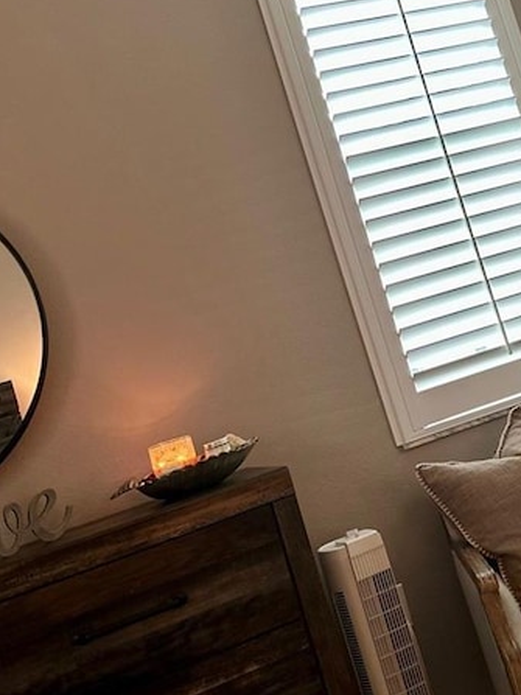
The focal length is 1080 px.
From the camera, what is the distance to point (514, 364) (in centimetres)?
324

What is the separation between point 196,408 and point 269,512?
58cm

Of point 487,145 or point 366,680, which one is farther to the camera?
point 487,145

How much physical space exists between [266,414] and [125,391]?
40cm

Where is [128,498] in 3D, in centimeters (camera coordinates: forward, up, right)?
(299, -40, -35)

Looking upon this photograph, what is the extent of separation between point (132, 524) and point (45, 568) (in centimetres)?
21

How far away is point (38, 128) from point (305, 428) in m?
1.14

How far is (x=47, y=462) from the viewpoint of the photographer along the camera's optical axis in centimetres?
295

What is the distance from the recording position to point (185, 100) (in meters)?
3.17

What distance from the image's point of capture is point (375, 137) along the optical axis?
10.7 feet

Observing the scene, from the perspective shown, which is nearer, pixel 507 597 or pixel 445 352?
pixel 507 597

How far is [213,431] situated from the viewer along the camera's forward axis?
3.08 meters

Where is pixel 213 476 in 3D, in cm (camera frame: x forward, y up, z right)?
(270, -31, -11)

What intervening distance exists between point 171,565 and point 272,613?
0.26 meters

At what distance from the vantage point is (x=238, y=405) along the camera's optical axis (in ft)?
10.2

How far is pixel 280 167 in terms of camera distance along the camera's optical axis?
126 inches

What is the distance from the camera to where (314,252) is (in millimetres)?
3196

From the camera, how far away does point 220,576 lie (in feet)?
8.29

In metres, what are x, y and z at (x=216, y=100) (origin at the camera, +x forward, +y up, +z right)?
(3.19, 0.74, -0.13)

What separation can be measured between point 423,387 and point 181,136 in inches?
40.6

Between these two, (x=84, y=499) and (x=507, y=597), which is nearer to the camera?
(x=507, y=597)
